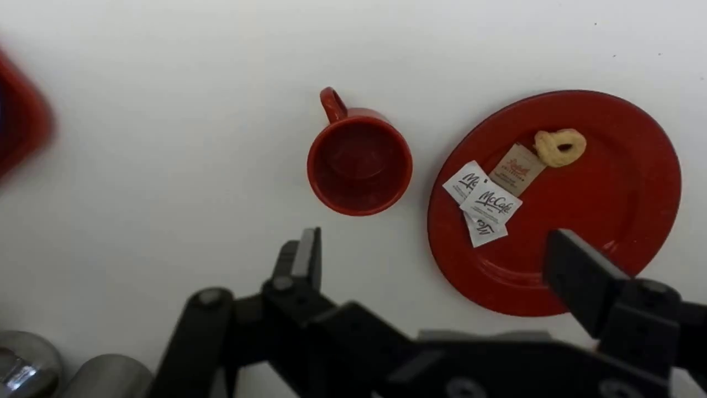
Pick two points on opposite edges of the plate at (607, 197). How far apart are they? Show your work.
Physical size ≈ 26.0 cm
Opposite edges: (436, 261), (668, 139)
Size in the image = √((668 − 436)² + (261 − 139)²) = 262 px
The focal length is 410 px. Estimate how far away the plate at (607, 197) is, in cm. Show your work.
Depth = focal length × physical size ÷ size in the image = 410 × 26.0 ÷ 262 = 40.7 cm
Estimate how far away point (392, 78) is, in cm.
40.2
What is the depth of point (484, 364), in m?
0.089
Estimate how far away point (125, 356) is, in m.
0.539
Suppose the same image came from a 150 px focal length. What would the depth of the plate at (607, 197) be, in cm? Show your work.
Depth = focal length × physical size ÷ size in the image = 150 × 26.0 ÷ 262 = 14.9 cm
